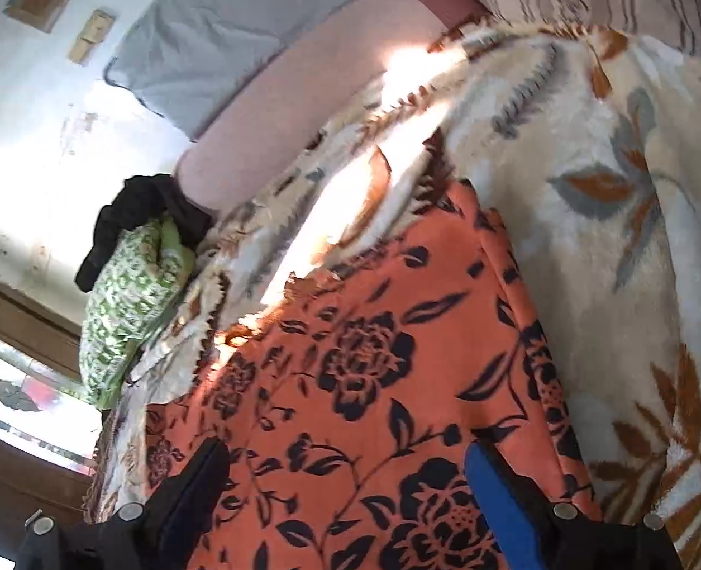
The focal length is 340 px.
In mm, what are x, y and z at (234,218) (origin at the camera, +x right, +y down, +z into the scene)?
(-236, -142, 672)

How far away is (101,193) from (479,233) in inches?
45.51

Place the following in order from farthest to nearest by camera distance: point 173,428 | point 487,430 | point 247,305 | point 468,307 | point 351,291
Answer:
point 247,305
point 173,428
point 351,291
point 468,307
point 487,430

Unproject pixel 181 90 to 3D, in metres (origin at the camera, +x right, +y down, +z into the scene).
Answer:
(-0.373, -0.465, 0.628)

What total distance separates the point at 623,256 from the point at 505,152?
0.506 ft

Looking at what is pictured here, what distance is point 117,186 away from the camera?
886 mm

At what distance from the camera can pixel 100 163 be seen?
2.678 ft

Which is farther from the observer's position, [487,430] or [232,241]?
[232,241]

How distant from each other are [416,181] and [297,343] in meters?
0.199

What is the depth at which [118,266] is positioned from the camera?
647mm

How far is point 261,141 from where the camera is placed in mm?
612

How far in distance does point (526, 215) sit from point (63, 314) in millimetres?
1581

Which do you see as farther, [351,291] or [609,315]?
[351,291]

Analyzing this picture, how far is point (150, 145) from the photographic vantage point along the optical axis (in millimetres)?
826

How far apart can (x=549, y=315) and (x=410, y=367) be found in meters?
0.086

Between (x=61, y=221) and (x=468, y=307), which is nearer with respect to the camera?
(x=468, y=307)

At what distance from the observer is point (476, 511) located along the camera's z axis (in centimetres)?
11.9

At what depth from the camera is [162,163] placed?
875mm

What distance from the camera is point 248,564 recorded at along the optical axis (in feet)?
0.549

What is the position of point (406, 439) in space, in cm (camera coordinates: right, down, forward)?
(3.0, 7.9, 16.3)

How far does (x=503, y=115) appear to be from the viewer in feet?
0.991

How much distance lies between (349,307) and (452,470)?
15.2 centimetres

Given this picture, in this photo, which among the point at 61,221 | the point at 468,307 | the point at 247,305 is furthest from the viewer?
the point at 61,221
